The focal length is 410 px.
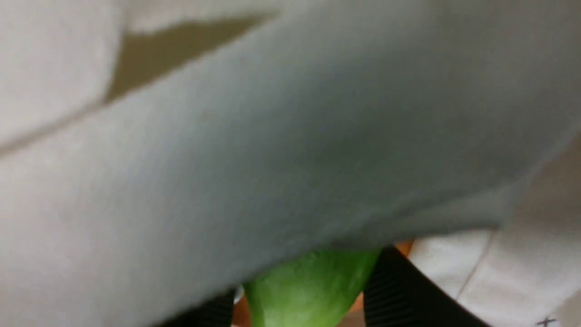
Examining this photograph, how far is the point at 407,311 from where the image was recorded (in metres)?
0.084

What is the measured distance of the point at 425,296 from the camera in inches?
3.36

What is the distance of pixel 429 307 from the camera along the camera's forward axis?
0.081m
